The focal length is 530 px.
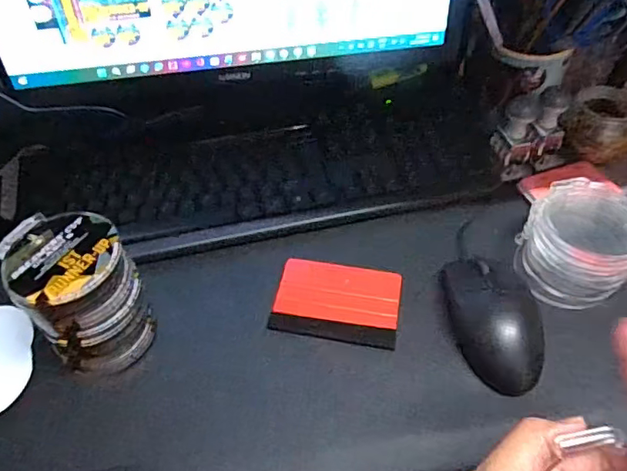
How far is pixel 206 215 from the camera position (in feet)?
1.595

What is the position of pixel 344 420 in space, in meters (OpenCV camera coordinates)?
(0.022, 0.132, 0.389)

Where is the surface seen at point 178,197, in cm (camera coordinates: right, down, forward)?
(-12.8, -3.6, 49.6)

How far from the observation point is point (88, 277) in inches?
13.18

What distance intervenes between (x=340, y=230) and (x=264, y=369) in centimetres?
14.4

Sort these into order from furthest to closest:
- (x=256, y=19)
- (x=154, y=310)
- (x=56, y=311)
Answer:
(x=256, y=19) > (x=154, y=310) > (x=56, y=311)

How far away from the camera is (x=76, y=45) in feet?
1.544

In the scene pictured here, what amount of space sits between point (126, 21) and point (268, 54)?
0.132 metres

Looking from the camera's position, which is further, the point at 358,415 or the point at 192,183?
the point at 192,183

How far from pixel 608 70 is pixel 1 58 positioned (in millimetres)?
591

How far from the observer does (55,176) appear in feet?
1.681

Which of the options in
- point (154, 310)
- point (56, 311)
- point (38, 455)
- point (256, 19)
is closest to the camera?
point (56, 311)

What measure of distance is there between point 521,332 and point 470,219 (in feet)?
0.439

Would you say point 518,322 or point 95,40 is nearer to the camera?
point 518,322

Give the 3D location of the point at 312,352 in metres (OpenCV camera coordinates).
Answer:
(-0.001, 0.092, 0.424)

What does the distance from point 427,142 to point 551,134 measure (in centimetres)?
11.7

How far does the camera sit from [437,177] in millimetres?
523

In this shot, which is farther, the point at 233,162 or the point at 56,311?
the point at 233,162

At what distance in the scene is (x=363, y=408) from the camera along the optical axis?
39.3 centimetres

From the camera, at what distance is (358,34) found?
1.664 ft

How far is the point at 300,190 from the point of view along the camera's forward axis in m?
0.503

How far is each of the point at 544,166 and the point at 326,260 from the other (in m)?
0.249

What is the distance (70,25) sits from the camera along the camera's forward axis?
0.457 metres
